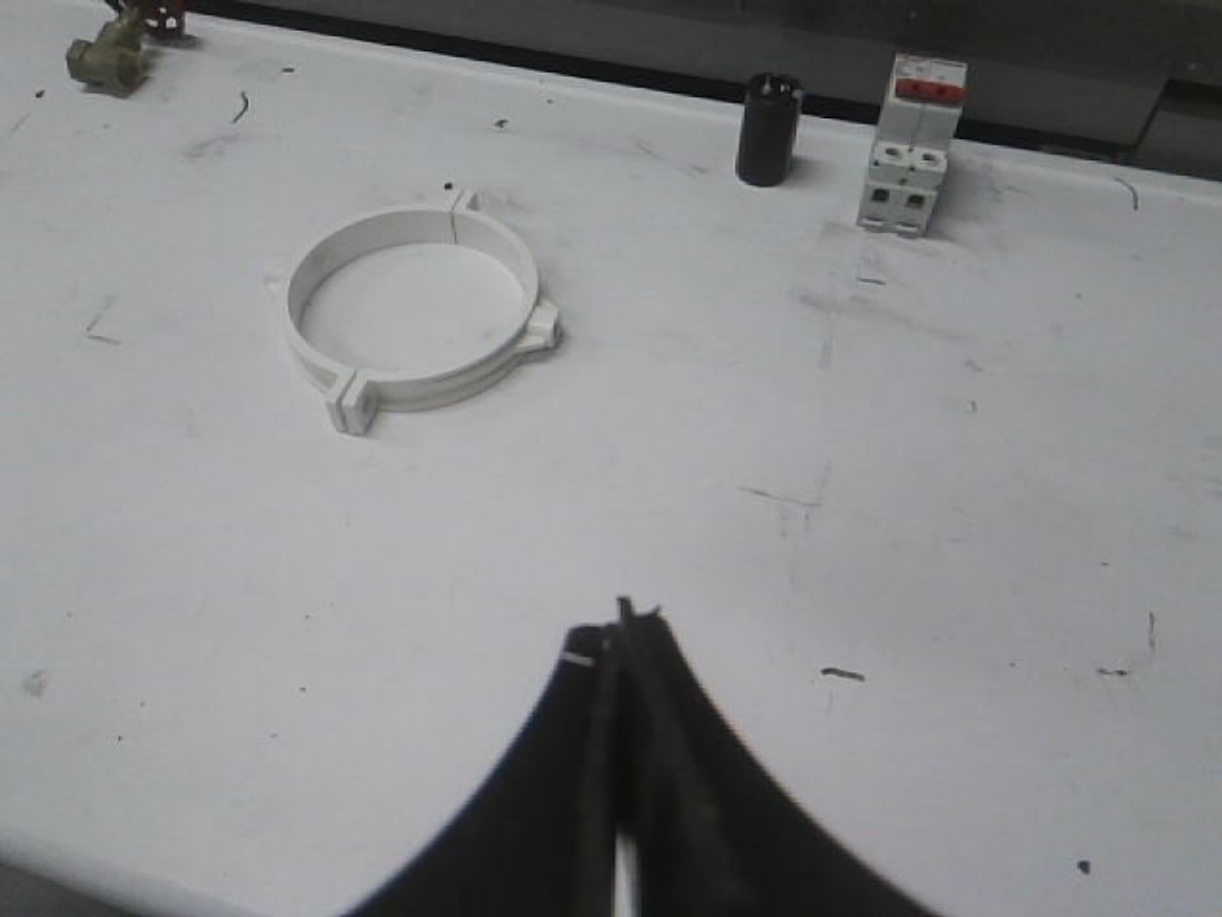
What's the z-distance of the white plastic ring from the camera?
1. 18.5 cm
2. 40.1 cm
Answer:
2. 40.1 cm
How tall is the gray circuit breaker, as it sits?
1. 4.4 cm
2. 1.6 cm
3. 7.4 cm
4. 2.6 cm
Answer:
3. 7.4 cm
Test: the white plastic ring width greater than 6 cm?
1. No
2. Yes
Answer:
2. Yes
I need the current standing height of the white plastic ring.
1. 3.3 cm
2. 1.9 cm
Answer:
2. 1.9 cm
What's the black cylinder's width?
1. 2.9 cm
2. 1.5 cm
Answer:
1. 2.9 cm
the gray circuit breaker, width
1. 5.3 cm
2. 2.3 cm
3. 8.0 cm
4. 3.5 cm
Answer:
4. 3.5 cm
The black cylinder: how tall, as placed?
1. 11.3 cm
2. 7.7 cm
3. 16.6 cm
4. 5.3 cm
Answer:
4. 5.3 cm
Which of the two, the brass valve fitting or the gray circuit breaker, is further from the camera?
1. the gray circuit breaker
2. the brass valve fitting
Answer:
2. the brass valve fitting
